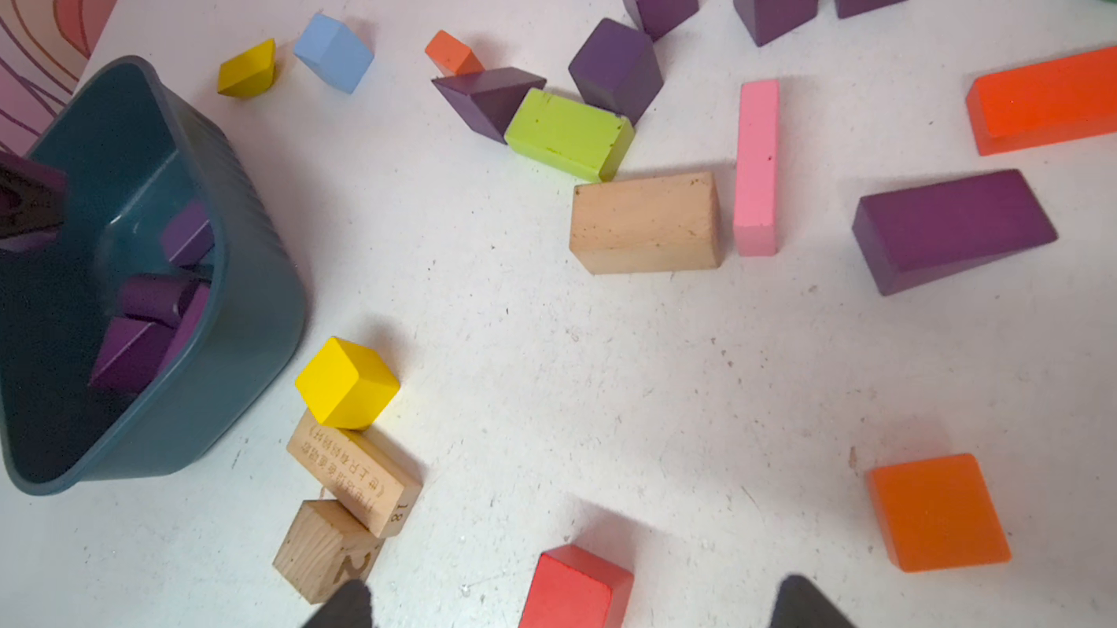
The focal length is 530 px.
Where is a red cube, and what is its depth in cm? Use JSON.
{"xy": [574, 610], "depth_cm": 18.9}
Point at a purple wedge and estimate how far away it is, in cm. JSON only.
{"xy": [950, 228], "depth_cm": 18.9}
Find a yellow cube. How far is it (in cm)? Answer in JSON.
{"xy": [348, 381], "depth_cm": 25.4}
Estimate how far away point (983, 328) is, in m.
0.192
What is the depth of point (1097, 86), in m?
0.188
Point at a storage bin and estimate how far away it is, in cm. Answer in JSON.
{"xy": [234, 360], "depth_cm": 27.3}
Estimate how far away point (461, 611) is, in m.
0.234
